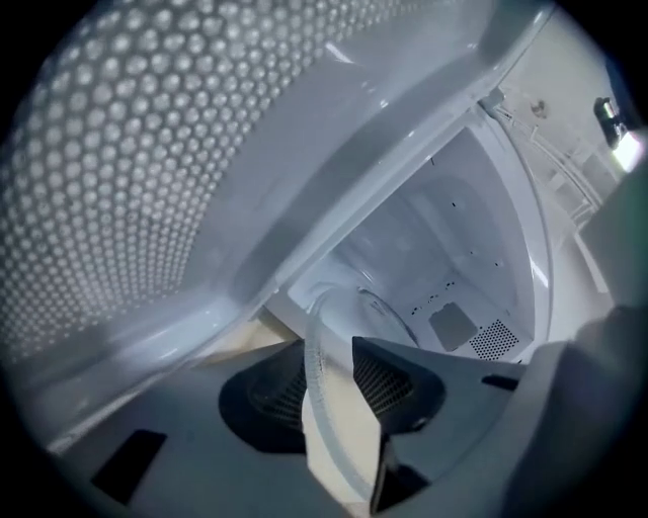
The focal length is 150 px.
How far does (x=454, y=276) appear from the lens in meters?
0.302

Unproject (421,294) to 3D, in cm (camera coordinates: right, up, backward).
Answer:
(24.3, -8.2, -34.4)

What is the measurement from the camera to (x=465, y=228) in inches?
7.91

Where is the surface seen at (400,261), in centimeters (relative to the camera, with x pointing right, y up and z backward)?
(17.8, 0.3, -34.2)

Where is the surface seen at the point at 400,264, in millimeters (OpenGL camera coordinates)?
(179, -5, -343)

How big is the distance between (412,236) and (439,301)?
165 millimetres

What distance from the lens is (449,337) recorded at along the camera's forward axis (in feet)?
0.726

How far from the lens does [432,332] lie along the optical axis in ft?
0.852

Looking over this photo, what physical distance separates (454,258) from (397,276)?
0.469 ft

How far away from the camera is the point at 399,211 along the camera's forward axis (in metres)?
0.308

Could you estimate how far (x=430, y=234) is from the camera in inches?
11.83

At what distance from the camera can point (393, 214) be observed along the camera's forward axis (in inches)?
12.40

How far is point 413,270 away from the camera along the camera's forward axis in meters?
0.339

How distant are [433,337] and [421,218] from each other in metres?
0.251

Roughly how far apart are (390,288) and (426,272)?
0.099 m

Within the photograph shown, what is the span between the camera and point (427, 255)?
1.053 feet

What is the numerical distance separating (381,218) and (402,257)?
10.6 centimetres
